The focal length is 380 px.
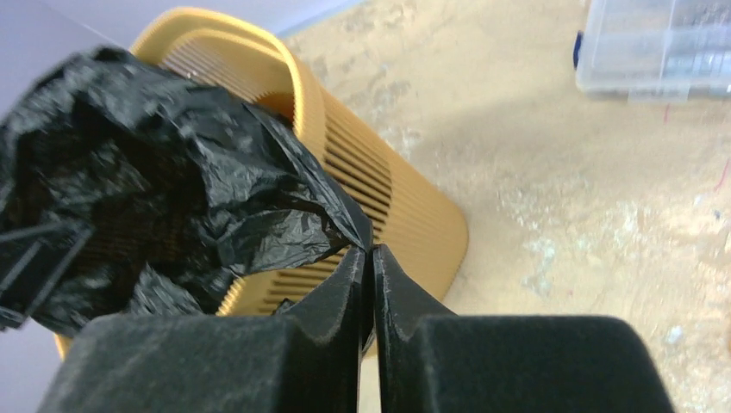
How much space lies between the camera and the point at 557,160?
0.391m

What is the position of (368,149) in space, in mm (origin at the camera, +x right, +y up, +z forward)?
(-3, 39, 232)

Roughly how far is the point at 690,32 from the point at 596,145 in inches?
4.52

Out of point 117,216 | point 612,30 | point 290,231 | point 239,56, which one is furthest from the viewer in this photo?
point 612,30

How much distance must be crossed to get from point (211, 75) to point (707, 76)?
0.417 metres

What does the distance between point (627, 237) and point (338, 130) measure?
0.297 meters

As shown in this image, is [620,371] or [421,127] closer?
[620,371]

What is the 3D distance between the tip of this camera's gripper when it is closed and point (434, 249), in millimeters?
203

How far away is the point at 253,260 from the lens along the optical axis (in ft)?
0.549

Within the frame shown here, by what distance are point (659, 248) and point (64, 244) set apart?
1.617 ft

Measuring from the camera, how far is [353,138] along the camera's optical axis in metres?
0.217

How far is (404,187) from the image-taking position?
272 millimetres

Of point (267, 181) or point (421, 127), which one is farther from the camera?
point (421, 127)

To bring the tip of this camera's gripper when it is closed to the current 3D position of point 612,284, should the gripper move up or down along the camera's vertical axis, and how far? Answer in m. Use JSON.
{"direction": "down", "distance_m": 0.040}

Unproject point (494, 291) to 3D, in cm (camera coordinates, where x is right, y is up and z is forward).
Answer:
(12.9, -8.4, 39.5)

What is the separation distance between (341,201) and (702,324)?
0.334 m

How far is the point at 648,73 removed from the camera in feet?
1.092

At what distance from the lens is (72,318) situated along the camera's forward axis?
26.5 centimetres

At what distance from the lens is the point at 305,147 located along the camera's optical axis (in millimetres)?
162

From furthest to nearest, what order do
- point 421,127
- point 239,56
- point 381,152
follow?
1. point 421,127
2. point 239,56
3. point 381,152

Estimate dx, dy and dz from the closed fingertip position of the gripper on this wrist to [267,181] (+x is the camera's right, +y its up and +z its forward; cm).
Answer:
(-4.5, 3.9, 1.8)

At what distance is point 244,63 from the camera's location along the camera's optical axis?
289 millimetres

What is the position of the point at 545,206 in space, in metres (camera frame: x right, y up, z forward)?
(0.179, 0.006, 0.388)

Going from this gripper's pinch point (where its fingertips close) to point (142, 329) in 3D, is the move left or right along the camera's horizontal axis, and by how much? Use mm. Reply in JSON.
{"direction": "left", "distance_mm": 19}

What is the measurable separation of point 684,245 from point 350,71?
0.477 m

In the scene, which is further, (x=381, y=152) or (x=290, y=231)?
(x=381, y=152)

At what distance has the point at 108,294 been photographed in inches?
11.34
